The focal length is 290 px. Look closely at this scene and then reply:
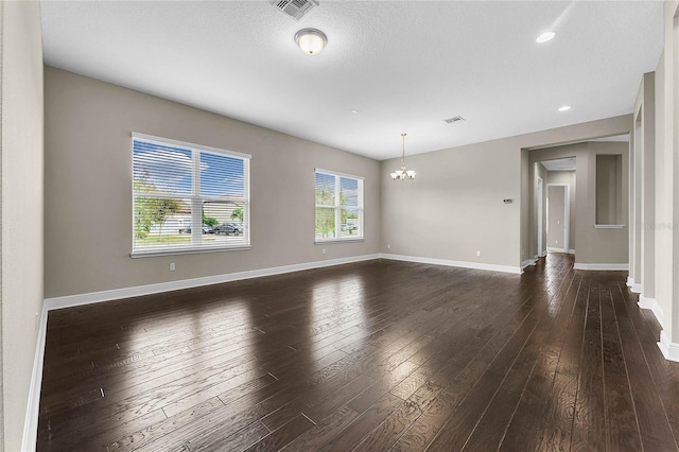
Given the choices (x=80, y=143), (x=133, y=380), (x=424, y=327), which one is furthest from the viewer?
(x=80, y=143)

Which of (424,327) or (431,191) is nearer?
(424,327)

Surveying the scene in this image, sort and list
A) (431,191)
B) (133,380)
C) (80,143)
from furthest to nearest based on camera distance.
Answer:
(431,191) → (80,143) → (133,380)

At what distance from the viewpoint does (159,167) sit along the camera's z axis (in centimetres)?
445

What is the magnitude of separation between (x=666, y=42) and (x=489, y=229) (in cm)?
453

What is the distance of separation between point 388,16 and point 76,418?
3769 millimetres

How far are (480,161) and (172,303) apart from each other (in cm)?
680

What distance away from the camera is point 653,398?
1.85 meters

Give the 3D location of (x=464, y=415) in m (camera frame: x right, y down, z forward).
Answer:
(0.73, 1.11, 1.67)

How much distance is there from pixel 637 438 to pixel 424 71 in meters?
3.73

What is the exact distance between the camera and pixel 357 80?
3.81m

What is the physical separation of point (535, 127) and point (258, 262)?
6.18 meters

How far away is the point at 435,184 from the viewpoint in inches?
296

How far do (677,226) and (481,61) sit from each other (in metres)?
2.45

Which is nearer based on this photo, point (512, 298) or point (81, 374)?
point (81, 374)

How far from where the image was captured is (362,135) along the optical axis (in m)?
6.23

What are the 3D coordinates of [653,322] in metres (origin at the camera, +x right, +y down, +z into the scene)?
(3.49, 1.07, 3.18)

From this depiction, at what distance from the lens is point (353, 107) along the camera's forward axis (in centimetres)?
472

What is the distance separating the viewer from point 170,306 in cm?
374

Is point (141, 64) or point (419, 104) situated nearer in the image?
point (141, 64)

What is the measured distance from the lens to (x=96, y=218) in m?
3.86

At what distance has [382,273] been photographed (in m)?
6.16

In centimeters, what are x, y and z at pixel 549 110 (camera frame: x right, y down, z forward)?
(357, -196, 485)
